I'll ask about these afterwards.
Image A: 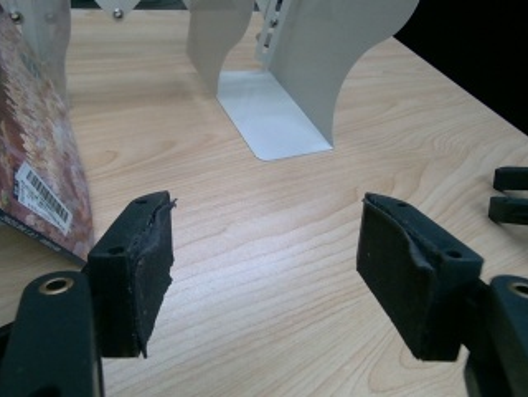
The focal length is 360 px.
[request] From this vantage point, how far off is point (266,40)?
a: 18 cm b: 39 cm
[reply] b
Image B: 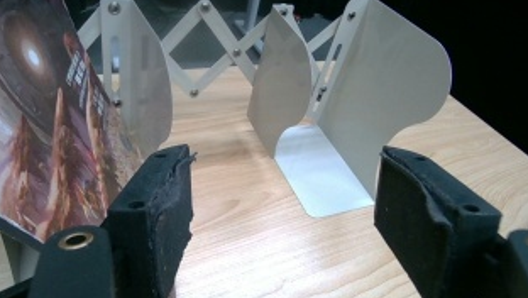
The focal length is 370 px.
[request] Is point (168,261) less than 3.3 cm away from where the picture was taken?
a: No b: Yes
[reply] a
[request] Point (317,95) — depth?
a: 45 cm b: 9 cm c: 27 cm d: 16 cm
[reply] a
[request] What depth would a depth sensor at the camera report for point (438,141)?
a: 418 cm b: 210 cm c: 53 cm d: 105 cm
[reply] c
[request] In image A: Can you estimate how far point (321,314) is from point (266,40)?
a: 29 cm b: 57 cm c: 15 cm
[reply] a
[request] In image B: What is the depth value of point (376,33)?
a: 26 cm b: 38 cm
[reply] b
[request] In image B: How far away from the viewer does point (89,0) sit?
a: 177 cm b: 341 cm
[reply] a
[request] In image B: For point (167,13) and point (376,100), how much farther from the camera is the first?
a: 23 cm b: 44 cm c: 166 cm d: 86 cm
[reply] c
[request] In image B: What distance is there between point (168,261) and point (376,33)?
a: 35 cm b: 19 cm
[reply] a
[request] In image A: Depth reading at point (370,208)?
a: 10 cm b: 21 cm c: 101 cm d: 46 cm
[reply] a
